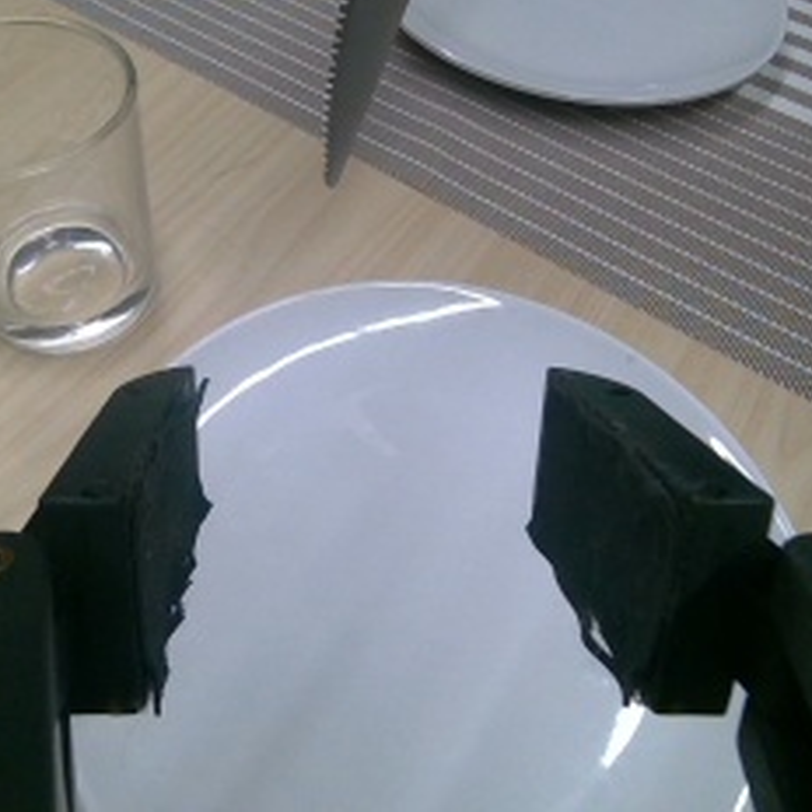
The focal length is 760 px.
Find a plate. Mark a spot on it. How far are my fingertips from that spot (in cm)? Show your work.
Where the fingertips would meet: at (375, 435), depth ≈ 11.2 cm
Plate: at (593, 36), depth ≈ 36.6 cm
Ahead = object depth − fingertip depth = 36.6 − 11.2 = 25.4 cm
Right of the fingertips ≈ 13.0 cm
Down from the fingertips ≈ -17.8 cm
Distance = √(ahead² + right² + down²) = √(25.4² + 13.0² + (-17.8)²) = 33.6 cm
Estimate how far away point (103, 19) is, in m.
0.375
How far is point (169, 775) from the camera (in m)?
0.182
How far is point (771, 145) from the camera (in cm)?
33.6
